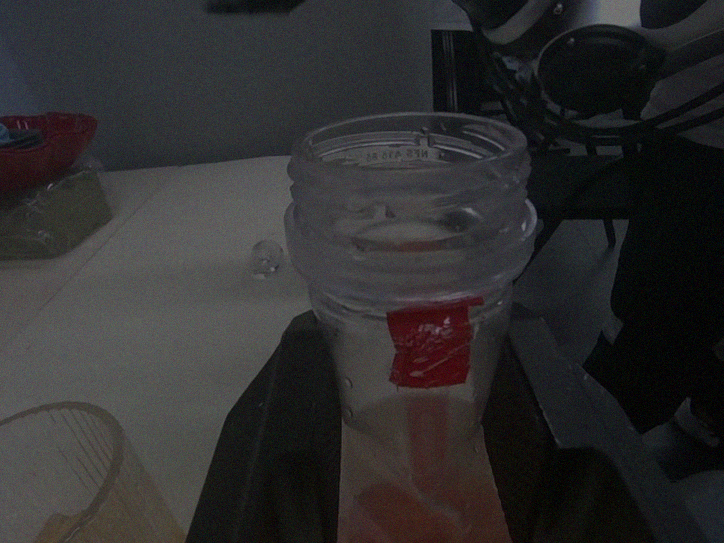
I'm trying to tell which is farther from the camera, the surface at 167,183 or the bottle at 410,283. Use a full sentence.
Of the surface at 167,183 and the bottle at 410,283, the one sitting further away is the surface at 167,183.
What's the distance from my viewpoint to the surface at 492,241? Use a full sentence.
Along the camera's viewing axis, the surface at 492,241 is 6.1 centimeters out.
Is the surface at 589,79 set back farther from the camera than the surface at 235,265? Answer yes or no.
no
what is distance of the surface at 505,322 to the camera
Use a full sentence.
The photo places the surface at 505,322 at a depth of 7.0 centimeters.
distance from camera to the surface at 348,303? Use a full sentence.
The camera is separated from the surface at 348,303 by 6.5 centimeters.
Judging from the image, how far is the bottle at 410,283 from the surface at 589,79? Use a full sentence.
The distance of the bottle at 410,283 from the surface at 589,79 is about 25.5 centimeters.
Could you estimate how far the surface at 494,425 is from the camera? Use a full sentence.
The range from the camera to the surface at 494,425 is 7.4 centimeters.
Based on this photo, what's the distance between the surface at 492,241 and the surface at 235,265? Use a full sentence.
The real-world distance between the surface at 492,241 and the surface at 235,265 is approximately 37.6 centimeters.
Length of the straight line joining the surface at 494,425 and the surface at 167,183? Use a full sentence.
The direct distance between the surface at 494,425 and the surface at 167,183 works out to 63.3 centimeters.
